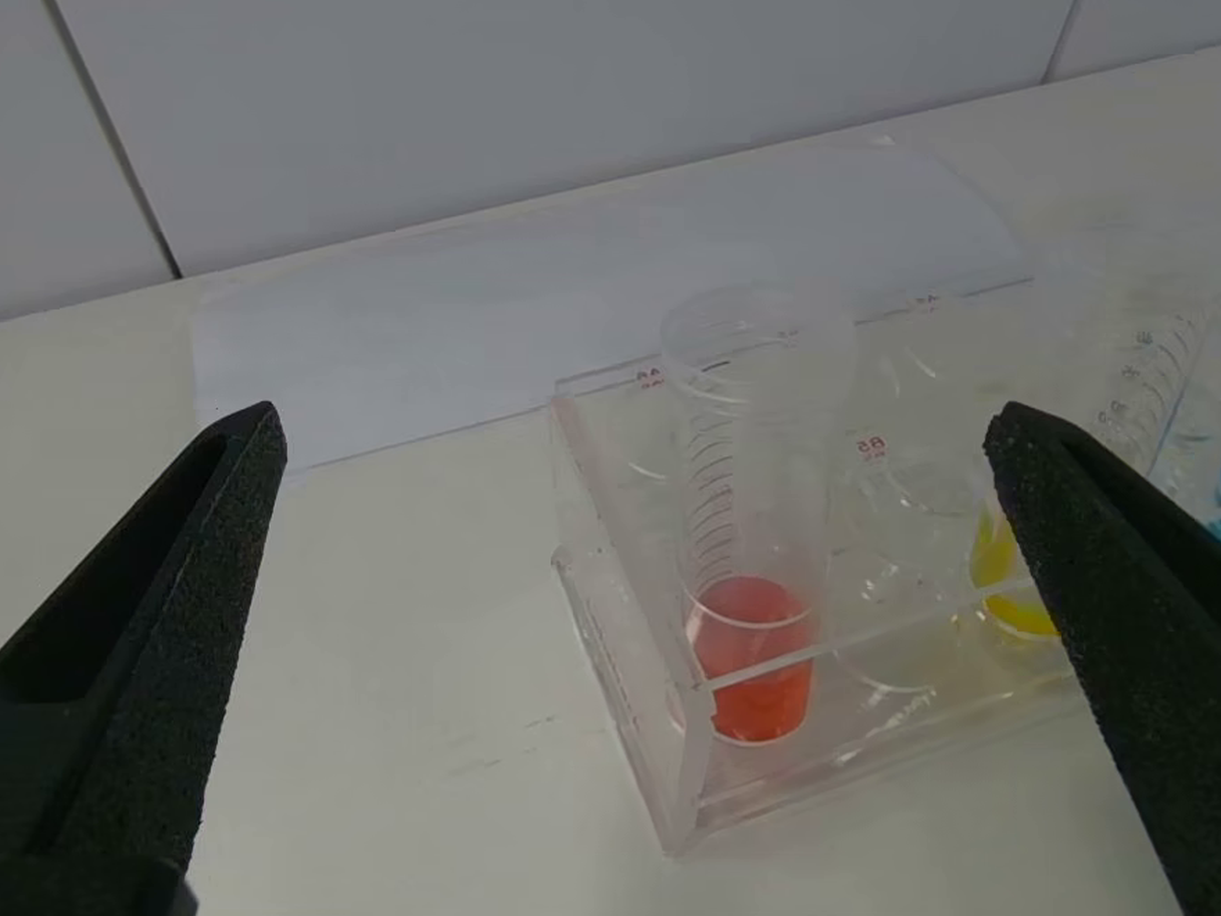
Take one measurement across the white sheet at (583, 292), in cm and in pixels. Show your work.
Physical size ≈ 31.5 cm
Edge pixels: (195, 393), (975, 192)
Apparent size = √((975 - 195)² + (393 - 192)²) = 805 px
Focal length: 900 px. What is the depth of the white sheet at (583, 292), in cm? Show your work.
Depth = focal length × physical size / apparent size = 900 × 31.5 / 805 = 35.2 cm
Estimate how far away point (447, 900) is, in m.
0.21
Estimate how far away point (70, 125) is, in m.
0.30
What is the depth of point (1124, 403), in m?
0.17
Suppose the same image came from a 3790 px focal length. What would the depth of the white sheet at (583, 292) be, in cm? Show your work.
Depth = focal length × physical size / apparent size = 3790 × 31.5 / 805 = 148.3 cm
